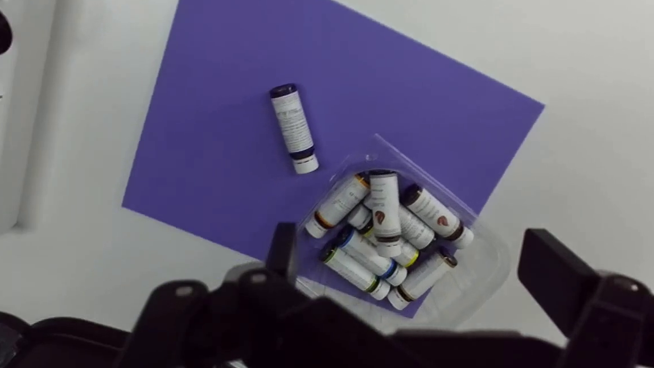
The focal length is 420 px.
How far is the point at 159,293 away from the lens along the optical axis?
107mm

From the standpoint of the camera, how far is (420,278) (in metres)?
0.414

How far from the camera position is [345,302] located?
0.452m

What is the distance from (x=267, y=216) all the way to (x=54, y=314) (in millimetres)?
277

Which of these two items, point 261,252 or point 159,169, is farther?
point 261,252

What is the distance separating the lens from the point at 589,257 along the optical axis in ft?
1.401

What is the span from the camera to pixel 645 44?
353mm

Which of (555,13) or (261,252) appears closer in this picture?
(555,13)

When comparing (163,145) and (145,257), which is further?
(145,257)

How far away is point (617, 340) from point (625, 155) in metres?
0.378

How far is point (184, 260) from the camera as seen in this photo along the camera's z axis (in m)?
0.440

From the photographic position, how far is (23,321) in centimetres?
47.5

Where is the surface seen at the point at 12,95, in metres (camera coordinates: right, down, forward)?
(-0.261, -0.074, 0.352)

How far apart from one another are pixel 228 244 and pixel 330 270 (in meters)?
0.110

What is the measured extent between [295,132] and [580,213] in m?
0.291

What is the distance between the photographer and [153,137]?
15.44 inches

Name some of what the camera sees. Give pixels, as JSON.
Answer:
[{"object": "shallow clear plastic box", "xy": [488, 260]}]

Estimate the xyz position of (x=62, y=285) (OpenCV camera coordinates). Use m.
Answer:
(-0.287, 0.111, 0.456)
